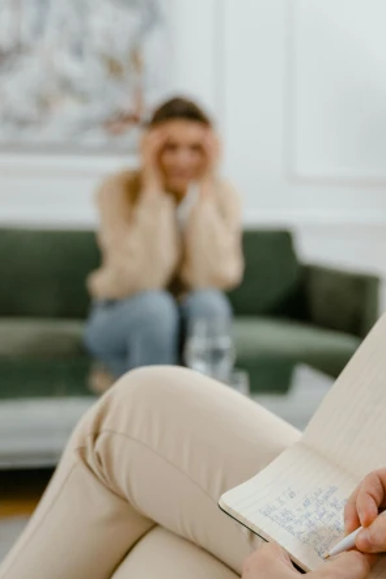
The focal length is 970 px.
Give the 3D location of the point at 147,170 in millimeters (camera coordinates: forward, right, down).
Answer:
(2989, -140, -365)

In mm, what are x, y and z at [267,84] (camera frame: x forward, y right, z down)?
(3615, 279, -768)

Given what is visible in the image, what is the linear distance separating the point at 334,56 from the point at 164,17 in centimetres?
67

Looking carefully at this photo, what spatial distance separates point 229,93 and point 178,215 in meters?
0.74

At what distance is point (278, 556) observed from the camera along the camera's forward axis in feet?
2.31

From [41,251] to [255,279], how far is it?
2.40ft

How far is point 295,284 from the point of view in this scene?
337 cm

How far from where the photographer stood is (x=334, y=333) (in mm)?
2942

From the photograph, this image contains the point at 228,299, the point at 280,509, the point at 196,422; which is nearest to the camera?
the point at 280,509

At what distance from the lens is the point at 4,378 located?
2.13m

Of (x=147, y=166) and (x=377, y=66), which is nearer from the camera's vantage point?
(x=147, y=166)

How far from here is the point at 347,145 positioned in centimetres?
370

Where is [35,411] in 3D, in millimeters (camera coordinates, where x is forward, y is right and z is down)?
(1904, -304, 236)

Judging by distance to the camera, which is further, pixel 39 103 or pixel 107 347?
pixel 39 103

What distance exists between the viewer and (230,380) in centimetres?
204

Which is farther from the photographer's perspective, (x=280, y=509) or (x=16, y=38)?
(x=16, y=38)

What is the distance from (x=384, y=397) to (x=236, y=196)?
226 cm

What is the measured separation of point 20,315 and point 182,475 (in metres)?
2.32

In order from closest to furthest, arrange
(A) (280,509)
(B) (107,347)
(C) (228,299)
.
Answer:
(A) (280,509)
(B) (107,347)
(C) (228,299)

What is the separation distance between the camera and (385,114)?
3.73 metres

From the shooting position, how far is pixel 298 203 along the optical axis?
3.67m

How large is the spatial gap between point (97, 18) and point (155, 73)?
0.90 feet

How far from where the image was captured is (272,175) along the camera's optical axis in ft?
12.0
